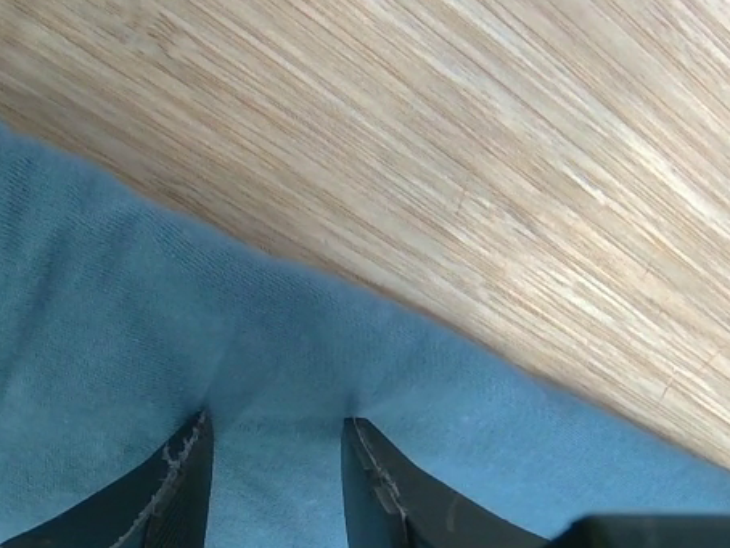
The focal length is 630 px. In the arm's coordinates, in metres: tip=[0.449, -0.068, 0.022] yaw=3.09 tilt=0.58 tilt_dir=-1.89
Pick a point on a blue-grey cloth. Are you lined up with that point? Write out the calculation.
Blue-grey cloth: at (37, 320)
Where the gripper would land: (278, 429)
Error right in the image: about -0.051 m
Error up in the image: about 0.029 m
Image right, in the arm's axes = (cos(yaw), sin(yaw)) = (cos(3.09), sin(3.09)) = (-0.999, 0.052)
Image up, in the arm's axes = (-sin(yaw), cos(yaw)) = (-0.052, -0.999)
Move = error right * image right + error up * image up = -0.051 * (-0.999, 0.052) + 0.029 * (-0.052, -0.999) = (0.049, -0.032) m
New position = tip + move = (0.449, -0.068) + (0.049, -0.032) = (0.498, -0.100) m
Length of the move = sqrt(0.049^2 + (-0.032)^2) = 0.059 m
Lined up (within 0.02 m)? 0.059 >= 0.02, so no
